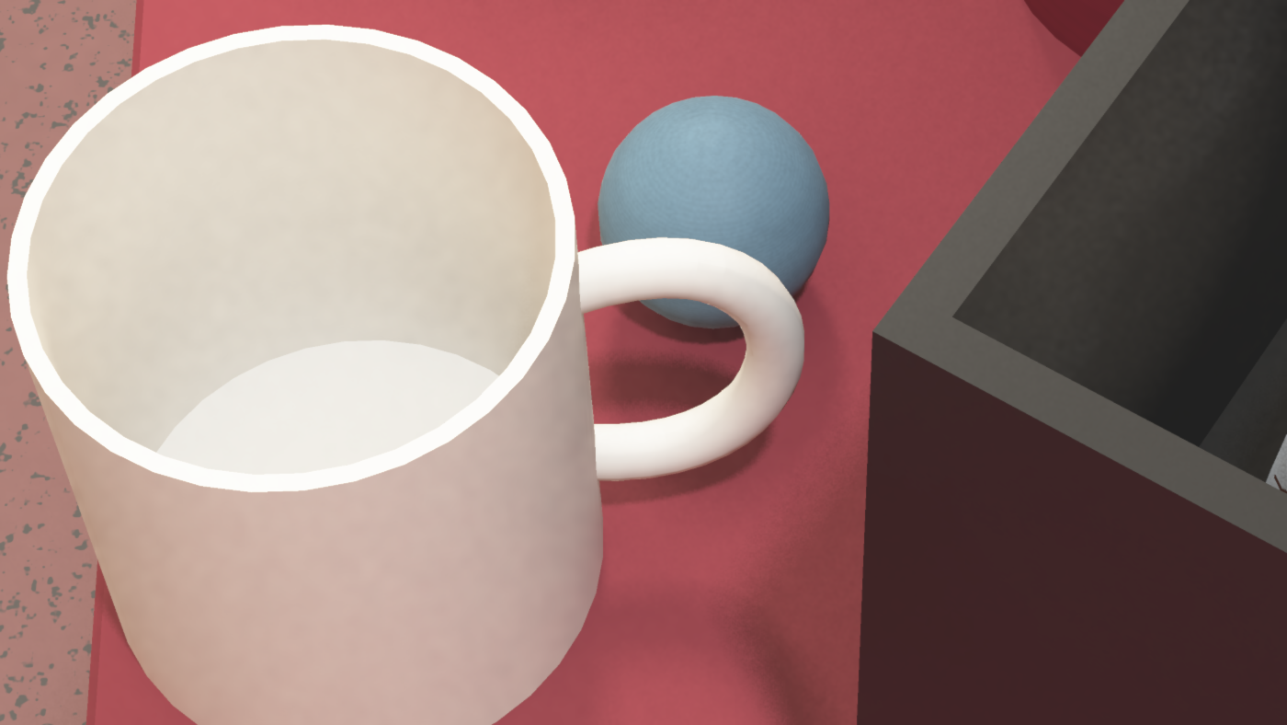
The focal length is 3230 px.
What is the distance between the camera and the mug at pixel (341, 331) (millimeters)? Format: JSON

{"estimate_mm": 602}

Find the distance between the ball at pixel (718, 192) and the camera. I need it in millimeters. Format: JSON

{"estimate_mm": 575}

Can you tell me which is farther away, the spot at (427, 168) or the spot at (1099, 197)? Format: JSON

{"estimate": "spot at (427, 168)"}

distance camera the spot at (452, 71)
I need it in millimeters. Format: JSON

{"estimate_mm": 525}

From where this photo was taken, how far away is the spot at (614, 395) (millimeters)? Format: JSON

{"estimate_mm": 601}

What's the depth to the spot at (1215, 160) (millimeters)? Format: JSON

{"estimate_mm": 488}

